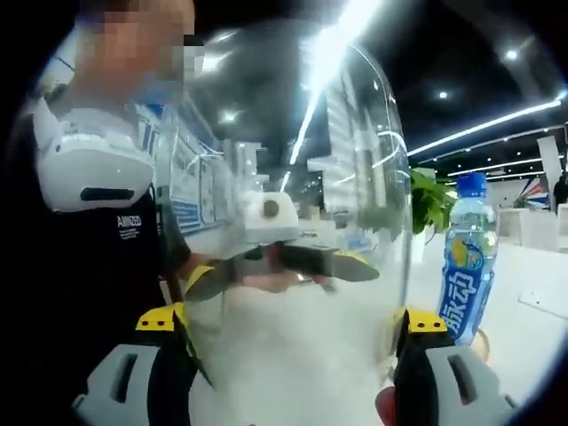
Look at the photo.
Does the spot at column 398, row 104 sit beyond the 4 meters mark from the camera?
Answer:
Nope
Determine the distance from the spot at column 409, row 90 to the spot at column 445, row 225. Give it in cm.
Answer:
Approx. 283.3 centimeters
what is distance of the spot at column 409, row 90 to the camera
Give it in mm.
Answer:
Approx. 1962 millimeters
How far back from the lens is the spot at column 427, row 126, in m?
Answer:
Approx. 2.718 meters
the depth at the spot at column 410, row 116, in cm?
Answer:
Approx. 261.9 centimeters
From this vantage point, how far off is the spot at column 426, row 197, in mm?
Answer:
Approx. 423 millimeters
